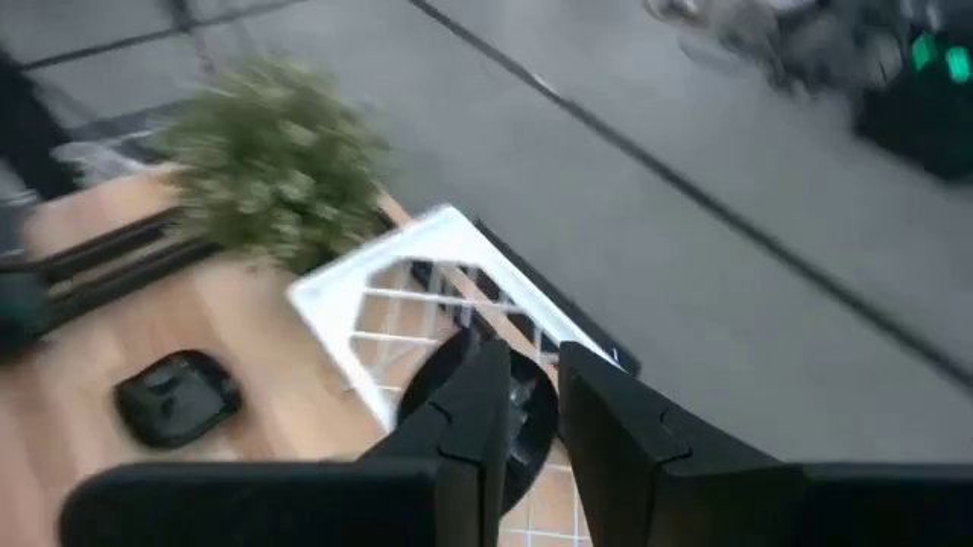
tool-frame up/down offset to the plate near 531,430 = down by 11.6 cm
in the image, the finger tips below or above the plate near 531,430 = above
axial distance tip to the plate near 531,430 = 12.2 cm
